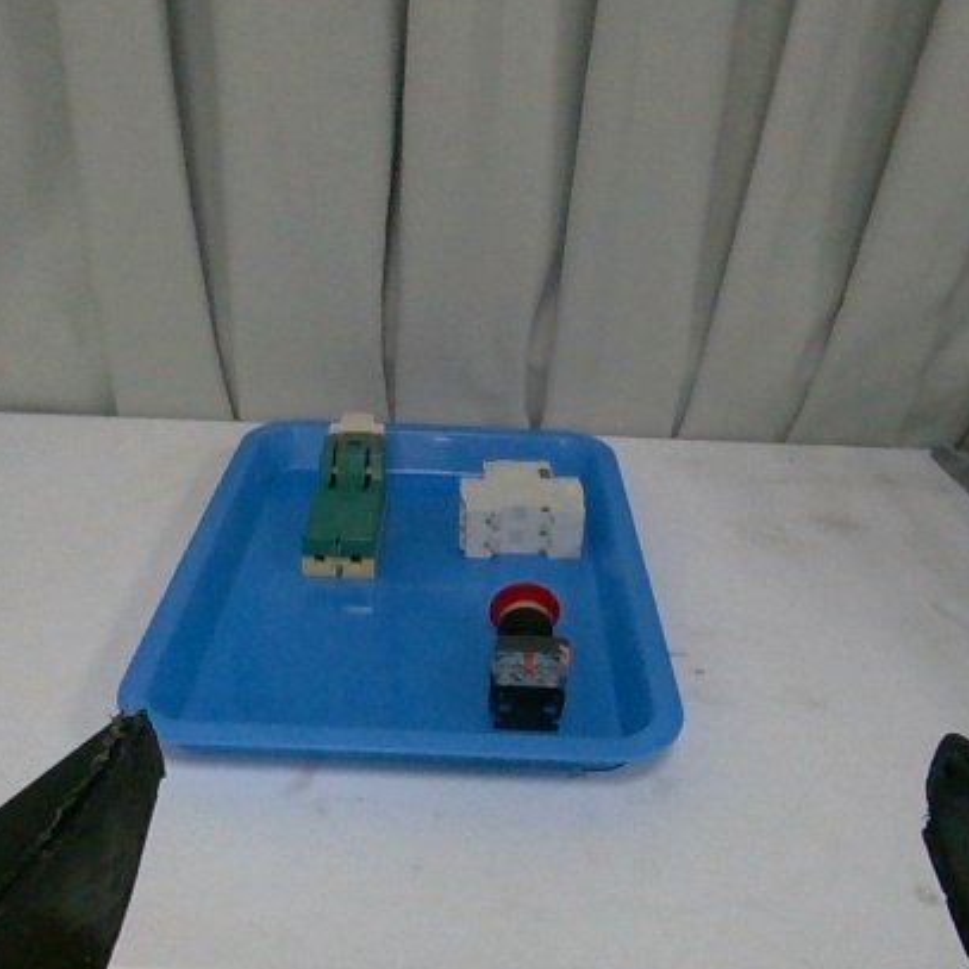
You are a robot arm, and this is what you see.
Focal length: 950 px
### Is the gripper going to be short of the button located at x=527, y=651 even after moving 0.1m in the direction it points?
yes

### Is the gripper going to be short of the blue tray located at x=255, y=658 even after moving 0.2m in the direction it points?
yes

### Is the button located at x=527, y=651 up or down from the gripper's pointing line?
down

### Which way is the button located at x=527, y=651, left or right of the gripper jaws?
right

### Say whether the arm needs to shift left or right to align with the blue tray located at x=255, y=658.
left

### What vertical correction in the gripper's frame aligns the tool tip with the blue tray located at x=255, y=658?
0.250m down

